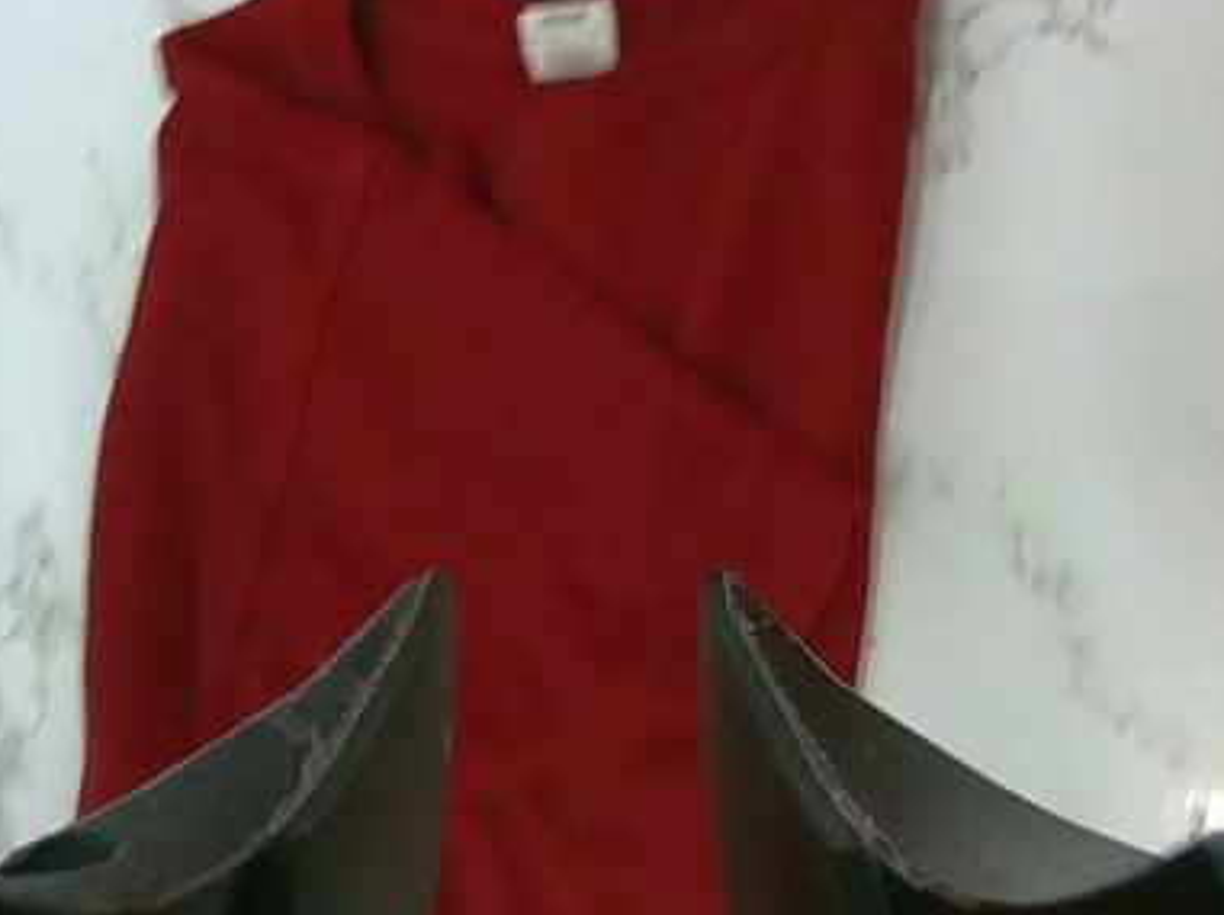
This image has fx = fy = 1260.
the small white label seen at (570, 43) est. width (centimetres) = 2.9
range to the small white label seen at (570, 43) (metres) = 0.362
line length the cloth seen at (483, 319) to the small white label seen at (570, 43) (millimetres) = 84
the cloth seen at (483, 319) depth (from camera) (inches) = 14.3
